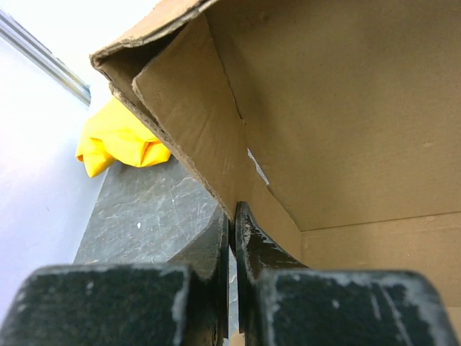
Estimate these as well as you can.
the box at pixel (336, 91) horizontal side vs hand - right
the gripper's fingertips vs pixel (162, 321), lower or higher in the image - higher
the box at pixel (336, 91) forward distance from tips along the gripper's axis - 0.038 m
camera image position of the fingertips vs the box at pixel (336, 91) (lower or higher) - lower
